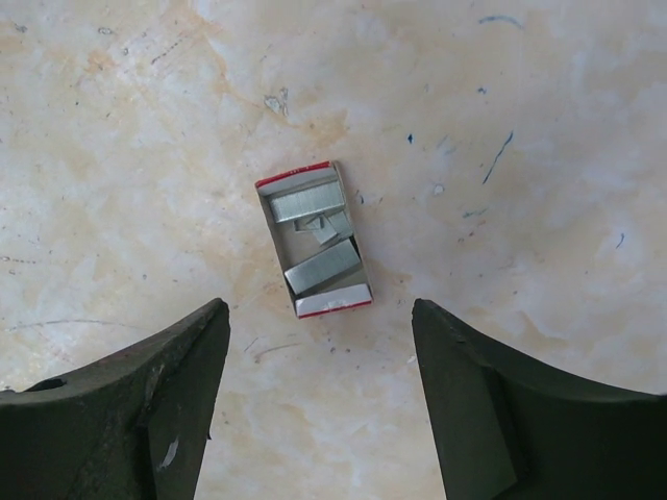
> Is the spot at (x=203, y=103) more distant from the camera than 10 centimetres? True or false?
true
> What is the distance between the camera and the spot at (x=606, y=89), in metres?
approximately 0.167 metres
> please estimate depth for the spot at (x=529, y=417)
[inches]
approximately 2.6 inches
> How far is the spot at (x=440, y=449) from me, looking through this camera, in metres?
approximately 0.116 metres
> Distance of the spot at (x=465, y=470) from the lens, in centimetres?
approximately 9.6 centimetres
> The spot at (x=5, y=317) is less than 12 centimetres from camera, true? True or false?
false
